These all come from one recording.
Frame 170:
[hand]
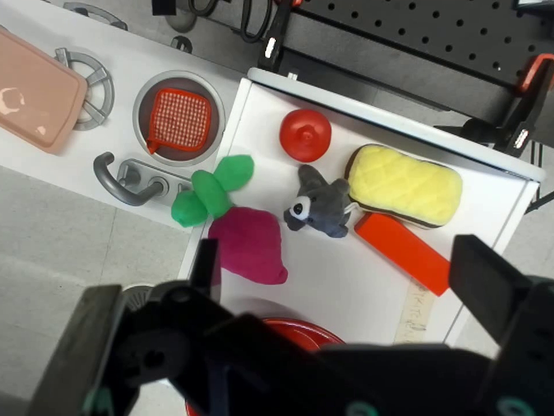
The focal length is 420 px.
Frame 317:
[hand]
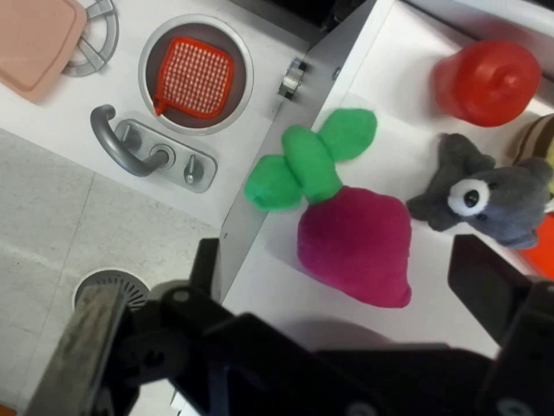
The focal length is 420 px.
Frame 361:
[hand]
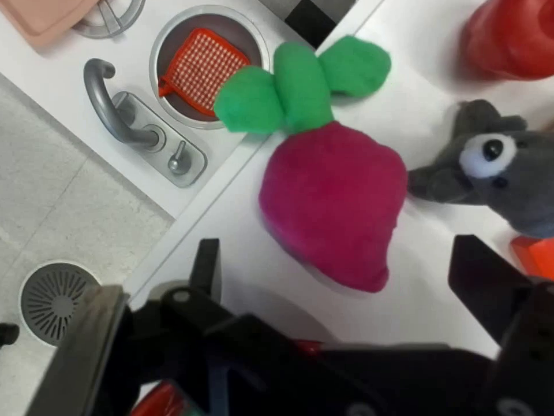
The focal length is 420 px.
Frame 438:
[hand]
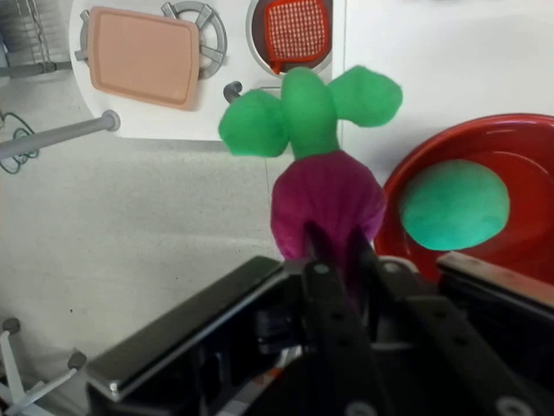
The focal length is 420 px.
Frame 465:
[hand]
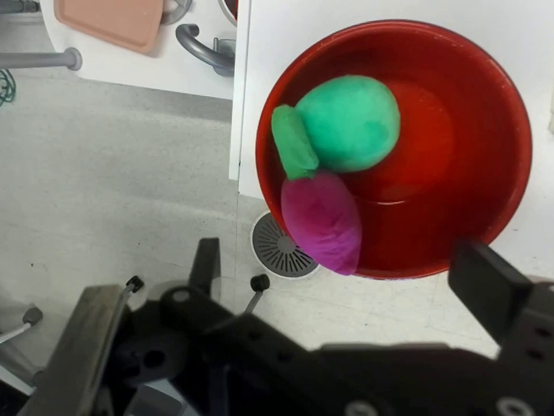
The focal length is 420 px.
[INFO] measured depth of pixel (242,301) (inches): 58.6
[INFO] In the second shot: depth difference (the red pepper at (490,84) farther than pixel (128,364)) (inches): 3.4
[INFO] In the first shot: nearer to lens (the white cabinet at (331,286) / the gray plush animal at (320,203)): gray plush animal
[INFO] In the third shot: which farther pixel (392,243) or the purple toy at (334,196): pixel (392,243)
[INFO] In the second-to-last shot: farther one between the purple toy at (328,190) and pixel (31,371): pixel (31,371)
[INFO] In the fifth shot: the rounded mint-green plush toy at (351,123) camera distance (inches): 9.9
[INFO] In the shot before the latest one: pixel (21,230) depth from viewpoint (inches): 67.5
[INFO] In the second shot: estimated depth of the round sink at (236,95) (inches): 25.0
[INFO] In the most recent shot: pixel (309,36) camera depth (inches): 11.8
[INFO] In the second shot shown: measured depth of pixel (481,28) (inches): 8.6
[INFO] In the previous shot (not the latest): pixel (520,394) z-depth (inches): 2.9
